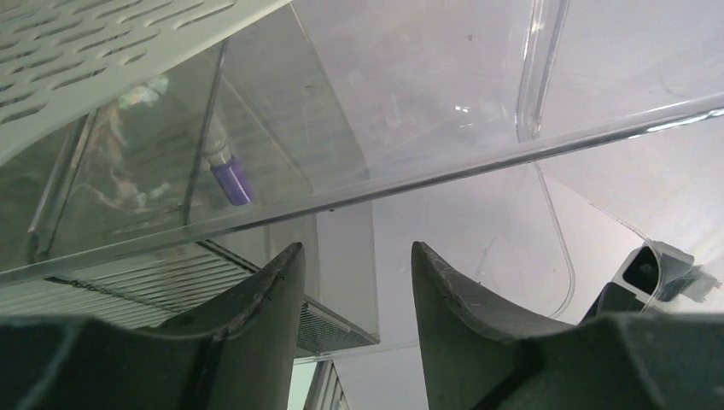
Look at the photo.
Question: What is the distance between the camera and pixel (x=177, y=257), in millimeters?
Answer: 109 millimeters

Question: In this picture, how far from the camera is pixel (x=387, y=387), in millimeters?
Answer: 643 millimeters

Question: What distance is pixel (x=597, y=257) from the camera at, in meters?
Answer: 0.525 meters

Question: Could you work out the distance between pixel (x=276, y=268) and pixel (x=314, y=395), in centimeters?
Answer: 50.4 centimeters

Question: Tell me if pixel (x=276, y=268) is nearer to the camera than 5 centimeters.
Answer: no

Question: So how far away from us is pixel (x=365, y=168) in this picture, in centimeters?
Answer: 37.0 centimeters

